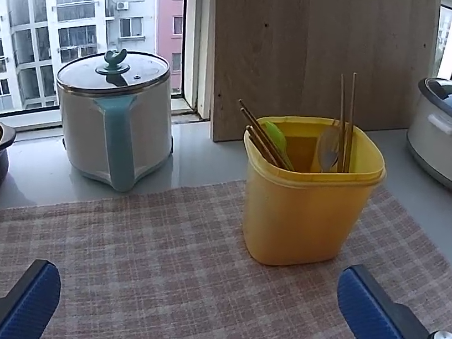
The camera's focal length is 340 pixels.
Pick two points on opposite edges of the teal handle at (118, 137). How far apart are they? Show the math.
Physical size ≈ 12.6 cm
Endpoints: (115, 96), (122, 191)
Size in the image = √((122 - 115)² + (191 - 96)²) = 95 px
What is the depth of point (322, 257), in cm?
38.2
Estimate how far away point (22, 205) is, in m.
0.451
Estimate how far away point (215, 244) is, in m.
0.412
